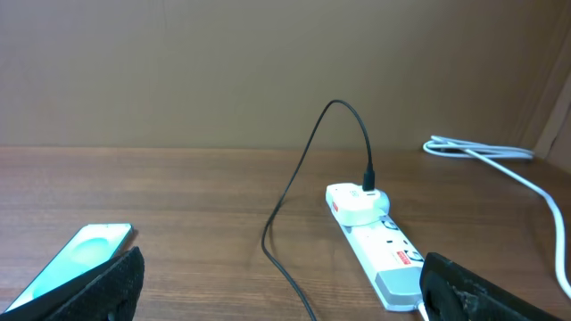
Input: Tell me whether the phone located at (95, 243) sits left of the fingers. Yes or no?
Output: Yes.
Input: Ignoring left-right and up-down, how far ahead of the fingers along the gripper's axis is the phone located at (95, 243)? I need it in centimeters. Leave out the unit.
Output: 20.6
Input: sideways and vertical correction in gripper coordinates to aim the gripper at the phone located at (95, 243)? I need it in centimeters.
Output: 23.3 to the left / 17.1 down
